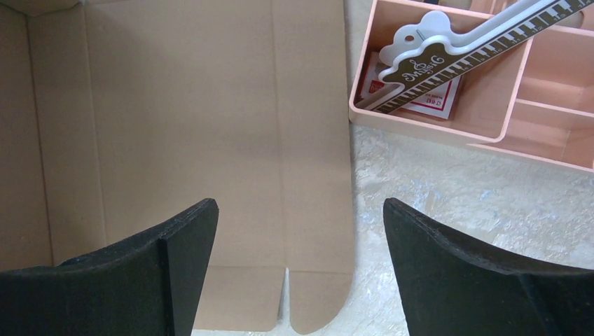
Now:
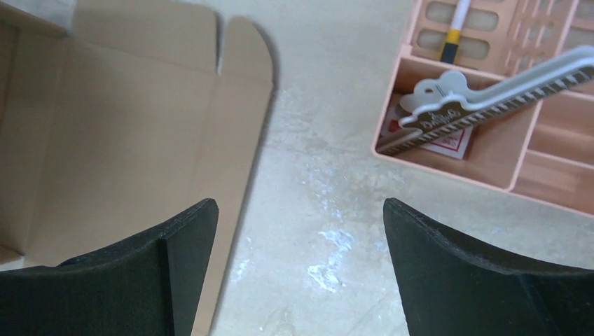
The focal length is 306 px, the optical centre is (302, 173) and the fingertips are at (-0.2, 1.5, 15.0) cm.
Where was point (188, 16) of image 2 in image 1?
out of view
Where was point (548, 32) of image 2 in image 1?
out of view
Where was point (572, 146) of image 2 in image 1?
[563, 99]
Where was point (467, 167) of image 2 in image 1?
[453, 126]
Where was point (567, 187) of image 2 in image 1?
[557, 143]
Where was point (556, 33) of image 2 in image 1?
out of view
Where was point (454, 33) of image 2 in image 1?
out of view
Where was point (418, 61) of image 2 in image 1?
[397, 2]
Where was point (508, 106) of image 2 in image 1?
[496, 46]
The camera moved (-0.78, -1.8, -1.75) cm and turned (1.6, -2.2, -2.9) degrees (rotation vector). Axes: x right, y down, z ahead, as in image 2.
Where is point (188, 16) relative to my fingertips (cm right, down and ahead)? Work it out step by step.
Same point in image 1: out of view, so can't triangulate
Estimated depth ~ 30.1 cm
Right of the camera ~ -11.4 cm
Down from the camera ~ -15.6 cm
Offset = (right, down, depth) - fingertips = (-11.4, -15.6, 30.1) - (-0.2, 1.5, 15.0) = (-11.2, -17.1, 15.1) cm
If I closed now, would that point be between the fingertips? no
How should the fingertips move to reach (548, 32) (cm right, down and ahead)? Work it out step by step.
Same point in image 1: out of view, so can't triangulate
Estimated depth ~ 19.9 cm
Right of the camera ~ 16.2 cm
Down from the camera ~ -9.3 cm
Offset = (right, down, depth) - fingertips = (16.2, -9.3, 19.9) - (-0.2, 1.5, 15.0) = (16.4, -10.8, 4.9) cm
If I closed now, would that point be between the fingertips? no
